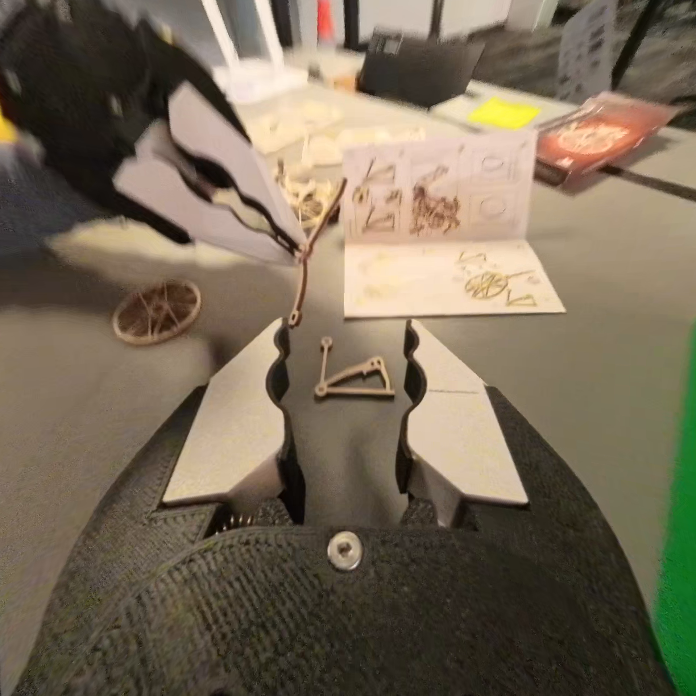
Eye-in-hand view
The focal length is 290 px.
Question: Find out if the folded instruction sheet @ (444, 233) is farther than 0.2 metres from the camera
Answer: Yes.

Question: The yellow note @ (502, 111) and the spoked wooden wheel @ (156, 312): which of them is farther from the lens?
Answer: The yellow note.

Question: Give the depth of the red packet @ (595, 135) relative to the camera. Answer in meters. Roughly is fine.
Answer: Around 0.34 metres.

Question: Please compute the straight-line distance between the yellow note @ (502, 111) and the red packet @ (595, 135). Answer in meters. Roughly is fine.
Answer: Around 0.16 metres.

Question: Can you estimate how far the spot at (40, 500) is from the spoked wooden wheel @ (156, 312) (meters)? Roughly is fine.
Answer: Around 0.13 metres.

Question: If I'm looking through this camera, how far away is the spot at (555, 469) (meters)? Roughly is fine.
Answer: Around 0.07 metres.

